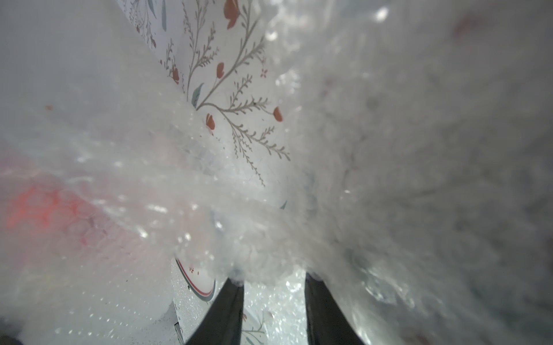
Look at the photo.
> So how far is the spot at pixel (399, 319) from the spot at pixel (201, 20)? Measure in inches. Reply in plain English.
Straight-line distance, the spot at pixel (399, 319) to the spot at pixel (201, 20): 7.6 in.
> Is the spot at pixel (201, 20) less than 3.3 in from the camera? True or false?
False.
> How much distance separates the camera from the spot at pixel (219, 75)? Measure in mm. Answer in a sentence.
In camera coordinates, the spot at pixel (219, 75) has a depth of 132 mm.
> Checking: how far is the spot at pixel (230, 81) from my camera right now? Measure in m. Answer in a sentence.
The distance from the camera to the spot at pixel (230, 81) is 0.124 m.
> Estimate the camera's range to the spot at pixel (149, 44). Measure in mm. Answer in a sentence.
The range from the camera to the spot at pixel (149, 44) is 232 mm.
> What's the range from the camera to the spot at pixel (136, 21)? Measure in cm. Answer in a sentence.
The camera sees the spot at pixel (136, 21) at a depth of 25.2 cm.
